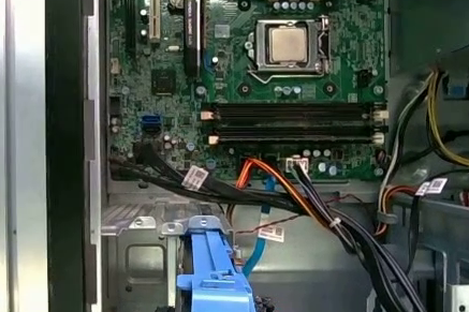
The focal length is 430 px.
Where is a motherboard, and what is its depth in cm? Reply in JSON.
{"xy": [247, 13], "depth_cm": 37.3}
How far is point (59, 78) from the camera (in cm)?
21.6
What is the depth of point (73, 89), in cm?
21.6
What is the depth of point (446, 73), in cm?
37.5
